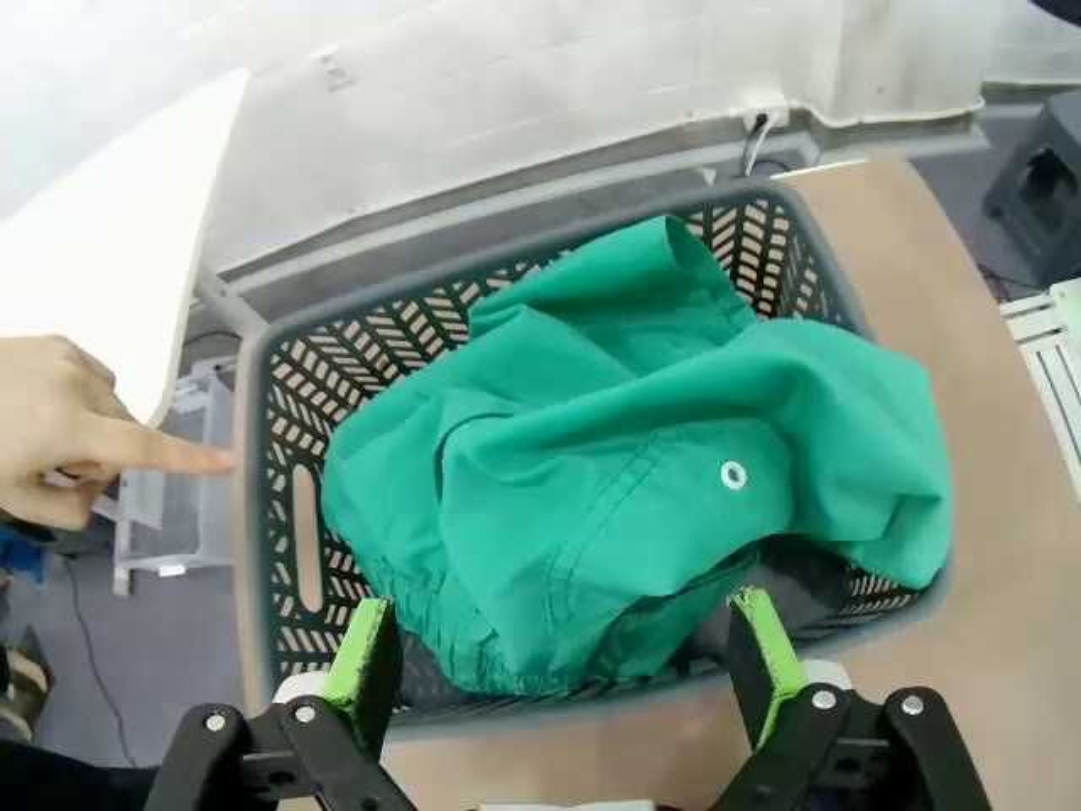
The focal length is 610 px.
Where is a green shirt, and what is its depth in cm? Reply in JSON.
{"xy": [642, 473], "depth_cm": 20.9}
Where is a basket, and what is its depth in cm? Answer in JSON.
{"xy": [271, 507], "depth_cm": 29.1}
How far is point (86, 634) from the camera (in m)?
1.46
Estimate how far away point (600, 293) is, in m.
0.29
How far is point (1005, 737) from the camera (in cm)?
24.9
